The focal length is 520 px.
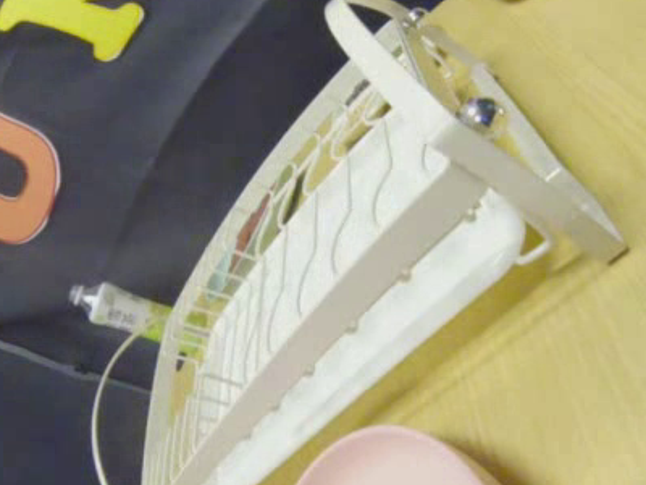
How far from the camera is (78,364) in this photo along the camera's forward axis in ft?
3.266

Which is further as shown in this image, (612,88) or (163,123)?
(163,123)

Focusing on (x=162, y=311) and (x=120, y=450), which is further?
(x=120, y=450)

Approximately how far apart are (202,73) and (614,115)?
667mm

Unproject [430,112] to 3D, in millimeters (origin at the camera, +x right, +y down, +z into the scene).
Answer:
(25, -39, 131)

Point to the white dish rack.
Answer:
[333, 270]

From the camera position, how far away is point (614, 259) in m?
0.161

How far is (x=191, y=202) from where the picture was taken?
0.891 m

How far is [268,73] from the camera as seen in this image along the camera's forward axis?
2.449 feet

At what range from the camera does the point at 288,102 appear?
2.551 feet

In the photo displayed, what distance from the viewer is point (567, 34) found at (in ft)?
1.025

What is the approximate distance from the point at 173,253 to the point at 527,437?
2.904ft

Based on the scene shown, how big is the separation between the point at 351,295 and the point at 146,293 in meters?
0.931

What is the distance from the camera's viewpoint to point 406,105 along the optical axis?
0.136 metres

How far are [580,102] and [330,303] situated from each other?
7.14 inches

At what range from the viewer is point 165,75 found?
0.745 m

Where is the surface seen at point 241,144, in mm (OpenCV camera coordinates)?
(-140, -182, 823)

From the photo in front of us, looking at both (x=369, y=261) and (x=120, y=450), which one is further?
(x=120, y=450)
